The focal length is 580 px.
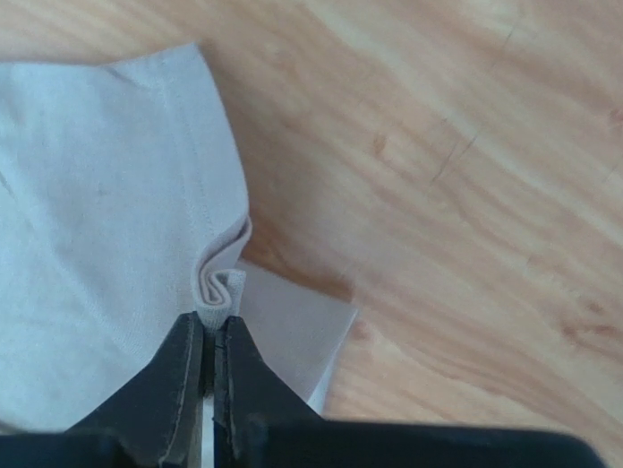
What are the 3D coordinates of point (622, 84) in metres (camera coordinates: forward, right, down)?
(0.269, 0.127, -0.062)

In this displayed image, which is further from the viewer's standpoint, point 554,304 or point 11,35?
point 554,304

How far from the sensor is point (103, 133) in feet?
0.769

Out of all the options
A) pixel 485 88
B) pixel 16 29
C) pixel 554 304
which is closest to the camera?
pixel 16 29

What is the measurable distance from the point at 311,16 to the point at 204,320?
0.157 meters

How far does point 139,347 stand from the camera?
25.3 cm

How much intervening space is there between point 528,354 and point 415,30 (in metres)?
0.155

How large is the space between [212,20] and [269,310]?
0.125 m

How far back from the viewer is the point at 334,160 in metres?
0.256

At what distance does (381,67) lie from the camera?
25.2 cm

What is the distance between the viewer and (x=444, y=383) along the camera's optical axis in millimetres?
284

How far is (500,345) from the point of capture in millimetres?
284

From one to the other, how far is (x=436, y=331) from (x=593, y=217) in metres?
0.083

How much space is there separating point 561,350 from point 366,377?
91 mm

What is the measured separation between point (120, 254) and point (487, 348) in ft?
0.571

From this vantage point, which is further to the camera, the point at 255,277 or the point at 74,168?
the point at 255,277

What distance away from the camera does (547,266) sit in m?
0.280

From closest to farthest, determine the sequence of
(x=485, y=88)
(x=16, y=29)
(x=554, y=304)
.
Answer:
(x=16, y=29), (x=485, y=88), (x=554, y=304)

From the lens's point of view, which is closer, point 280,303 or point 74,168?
point 74,168

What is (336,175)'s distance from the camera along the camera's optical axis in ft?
0.844

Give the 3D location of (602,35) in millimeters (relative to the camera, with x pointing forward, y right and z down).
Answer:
(264, 117, -81)

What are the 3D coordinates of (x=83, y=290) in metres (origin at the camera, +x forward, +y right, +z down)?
(0.244, -0.102, 0.025)

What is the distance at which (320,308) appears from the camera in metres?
0.264
